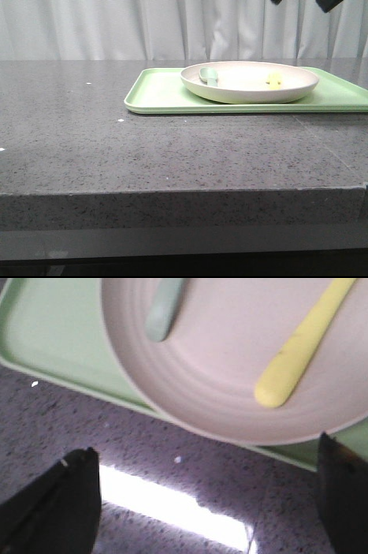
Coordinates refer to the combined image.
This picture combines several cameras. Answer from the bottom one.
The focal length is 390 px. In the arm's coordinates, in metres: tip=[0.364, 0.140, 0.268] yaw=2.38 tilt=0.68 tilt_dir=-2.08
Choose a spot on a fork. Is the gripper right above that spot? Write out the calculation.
Fork: pixel (325, 305)
Where the gripper would land: (251, 481)
Offset right in the image ≈ 0.057 m
Offset up in the image ≈ 0.113 m
Image right, in the arm's axes = (cos(yaw), sin(yaw)) = (cos(2.38), sin(2.38)) = (-0.724, 0.690)
Image up, in the arm's axes = (-sin(yaw), cos(yaw)) = (-0.690, -0.724)
Move = offset right · image right + offset up · image up = 0.057 · (-0.724, 0.690) + 0.113 · (-0.690, -0.724) = (-0.119, -0.042) m
Goal = tip + move = (0.364, 0.140) + (-0.119, -0.042) = (0.245, 0.098) m
Distance to move = √((-0.119)² + (-0.042)²) = 0.126 m
Lined up (within 0.02 m)? 0.126 ≥ 0.02, so no
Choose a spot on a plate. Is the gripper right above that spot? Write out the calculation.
Plate: pixel (240, 346)
Where the gripper would land: (251, 481)
Offset right in the image ≈ -0.002 m
Offset up in the image ≈ 0.092 m
Image right, in the arm's axes = (cos(yaw), sin(yaw)) = (cos(2.38), sin(2.38)) = (-0.724, 0.690)
Image up, in the arm's axes = (-sin(yaw), cos(yaw)) = (-0.690, -0.724)
Move = offset right · image right + offset up · image up = -0.002 · (-0.724, 0.690) + 0.092 · (-0.690, -0.724) = (-0.062, -0.068) m
Goal = tip + move = (0.364, 0.140) + (-0.062, -0.068) = (0.302, 0.072) m
Distance to move = √((-0.062)² + (-0.068)²) = 0.092 m
Lined up (within 0.02 m)? 0.092 ≥ 0.02, so no
